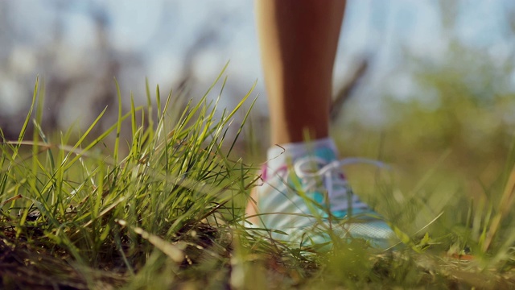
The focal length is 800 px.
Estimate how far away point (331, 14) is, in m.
1.219
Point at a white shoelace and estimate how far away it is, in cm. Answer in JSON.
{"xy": [331, 180], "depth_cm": 115.6}
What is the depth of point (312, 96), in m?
1.209
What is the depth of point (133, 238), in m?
0.840
